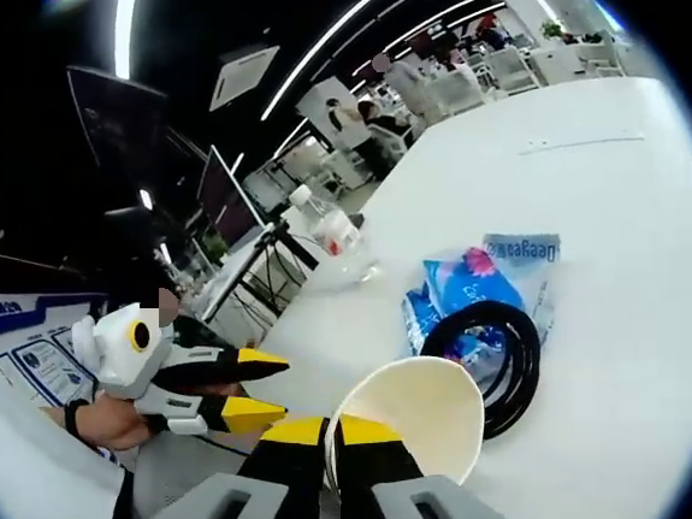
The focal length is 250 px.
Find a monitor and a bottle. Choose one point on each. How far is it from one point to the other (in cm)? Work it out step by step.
Monitor: at (230, 210), depth ≈ 60.4 cm
Bottle: at (331, 228), depth ≈ 35.4 cm
Difference in the image plane ≈ 28.4 cm
Depth difference = 60.4 − 35.4 = 25.0 cm
Distance = √(difference in the image plane² + depth difference²) = √(28.4² + 25.0²) = 37.8 cm
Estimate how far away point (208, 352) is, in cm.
23.3
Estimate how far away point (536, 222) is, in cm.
21.5
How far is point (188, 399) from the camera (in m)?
0.17
